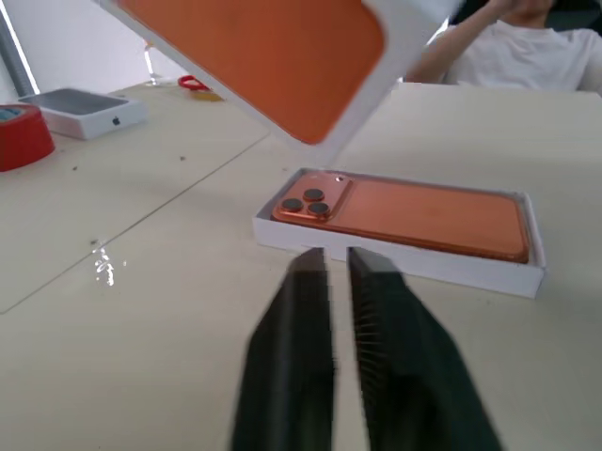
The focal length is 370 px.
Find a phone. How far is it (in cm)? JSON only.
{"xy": [437, 218], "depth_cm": 24.2}
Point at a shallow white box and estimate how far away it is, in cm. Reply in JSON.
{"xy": [517, 279], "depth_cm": 20.2}
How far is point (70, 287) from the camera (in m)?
0.227
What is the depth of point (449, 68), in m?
0.894
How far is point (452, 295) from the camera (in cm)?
21.0
